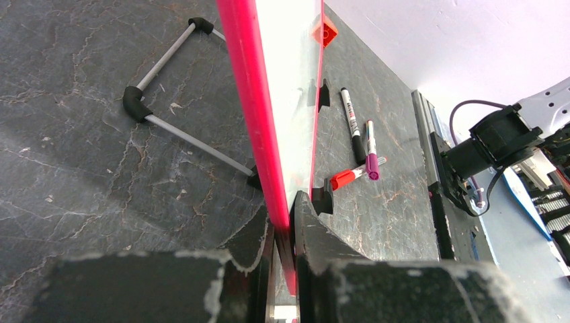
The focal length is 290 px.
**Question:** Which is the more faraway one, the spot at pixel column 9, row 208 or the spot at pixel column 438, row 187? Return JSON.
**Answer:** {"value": "spot at pixel column 438, row 187"}

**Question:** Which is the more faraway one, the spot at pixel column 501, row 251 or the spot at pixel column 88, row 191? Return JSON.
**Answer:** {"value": "spot at pixel column 501, row 251"}

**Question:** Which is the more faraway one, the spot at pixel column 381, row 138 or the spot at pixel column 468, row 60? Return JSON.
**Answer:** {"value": "spot at pixel column 468, row 60"}

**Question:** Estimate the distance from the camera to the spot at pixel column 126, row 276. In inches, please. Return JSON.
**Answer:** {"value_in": 1.2}

